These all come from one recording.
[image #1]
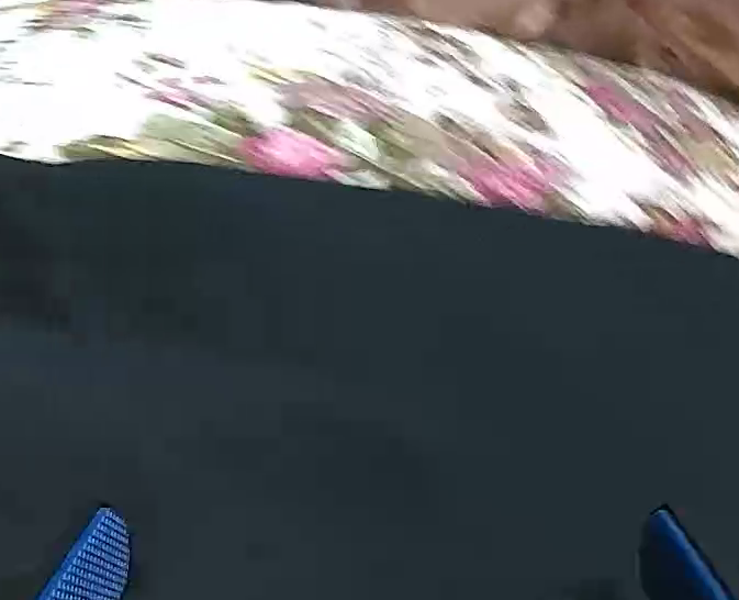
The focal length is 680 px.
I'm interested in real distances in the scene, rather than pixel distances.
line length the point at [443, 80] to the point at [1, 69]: 253 millimetres.
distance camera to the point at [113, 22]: 353 millimetres.
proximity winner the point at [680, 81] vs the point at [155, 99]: The point at [155, 99].
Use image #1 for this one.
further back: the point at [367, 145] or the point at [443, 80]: The point at [443, 80].
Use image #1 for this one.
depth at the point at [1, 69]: 283 millimetres.
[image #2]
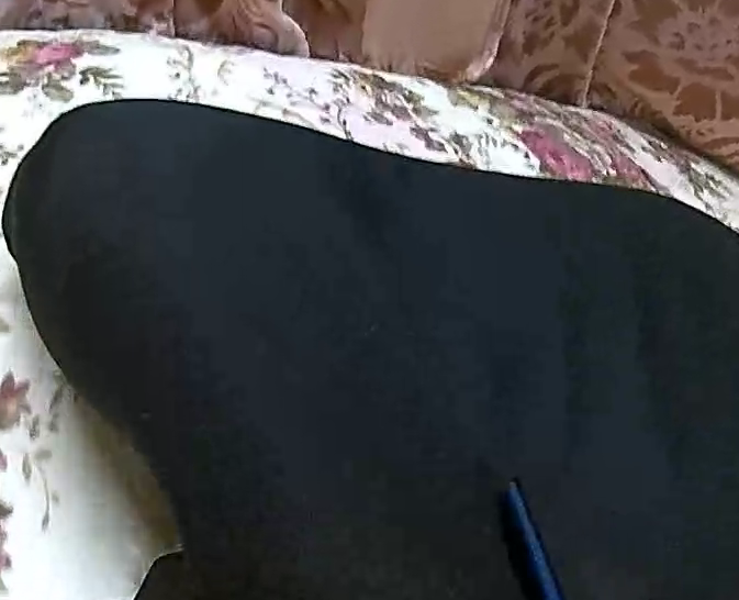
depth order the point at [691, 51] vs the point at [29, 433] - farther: The point at [691, 51].
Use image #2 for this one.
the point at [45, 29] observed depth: 439 millimetres.
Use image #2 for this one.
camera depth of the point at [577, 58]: 622 millimetres.
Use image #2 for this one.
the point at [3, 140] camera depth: 296 millimetres.
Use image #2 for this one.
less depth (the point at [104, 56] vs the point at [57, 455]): The point at [57, 455].
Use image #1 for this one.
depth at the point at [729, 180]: 427 millimetres.
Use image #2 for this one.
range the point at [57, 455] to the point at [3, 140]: 188 millimetres.
